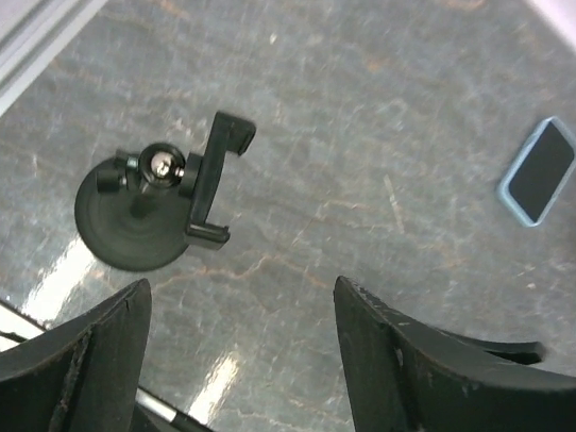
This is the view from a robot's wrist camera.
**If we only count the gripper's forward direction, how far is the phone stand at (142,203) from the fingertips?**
7.3 inches.

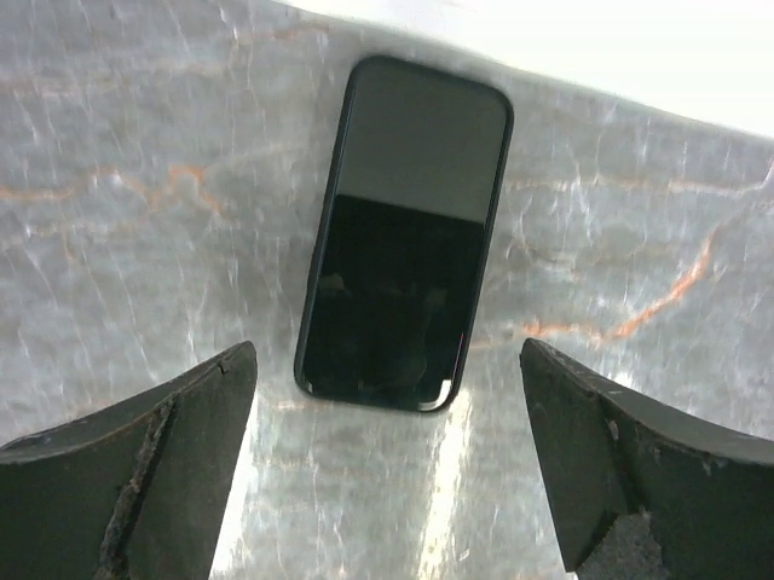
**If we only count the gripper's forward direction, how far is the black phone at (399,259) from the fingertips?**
2.6 inches.

